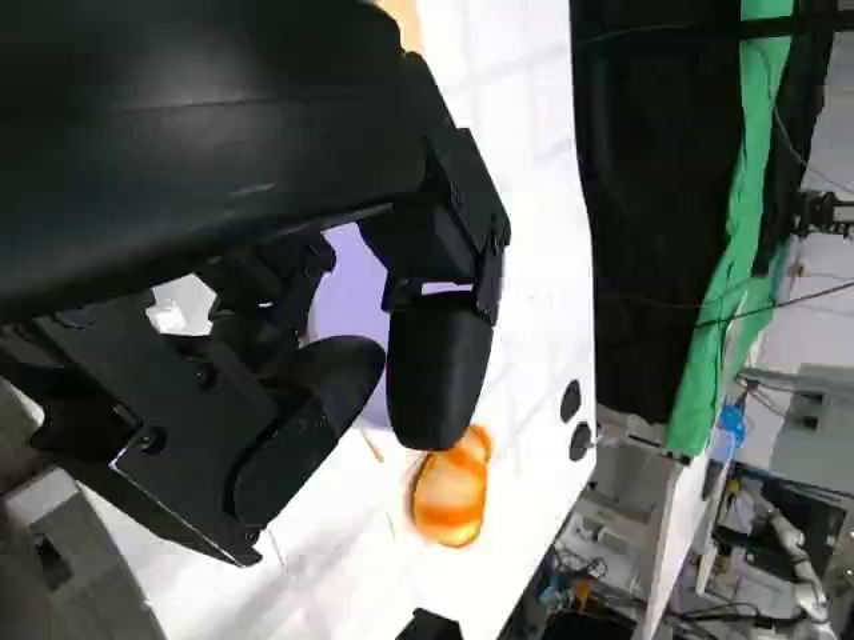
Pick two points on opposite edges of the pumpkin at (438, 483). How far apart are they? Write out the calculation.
True size: about 6.1 cm
Edge pixels: (411, 481), (487, 489)
Size in pixels = sqrt((487 - 411)^2 + (489 - 481)^2) = 76 px
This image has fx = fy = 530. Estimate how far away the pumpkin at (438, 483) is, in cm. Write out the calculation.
Depth = focal length * true size / size in pixels = 530 * 6.1 / 76 = 42.5 cm
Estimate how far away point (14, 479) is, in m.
0.79
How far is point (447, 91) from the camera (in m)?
0.38
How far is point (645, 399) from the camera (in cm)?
100.6
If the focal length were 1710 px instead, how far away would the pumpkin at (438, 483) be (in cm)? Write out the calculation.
Depth = focal length * true size / size in pixels = 1710 * 6.1 / 76 = 137.2 cm
